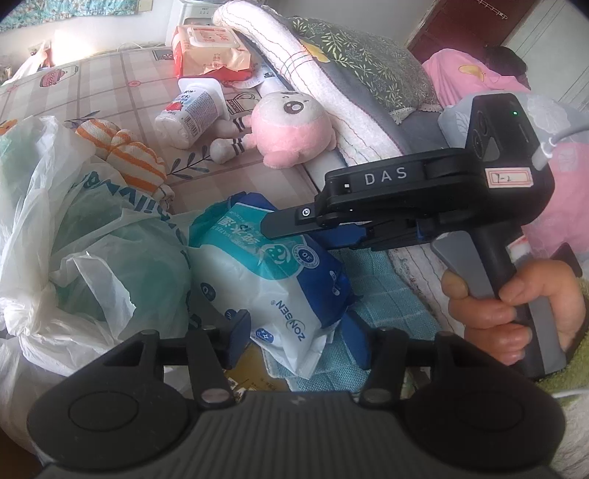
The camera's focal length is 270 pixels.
**Give the depth of the surface at column 196, row 123 relative to the camera. I need it in cm.**
25

**Need depth of the surface at column 521, row 145 from the camera. I need it in cm.**
11

**At what distance from the camera does the surface at column 355, row 21 appear? I need it in cm.**
161

**depth from camera for the surface at column 272, row 185
I need it in cm.**
29

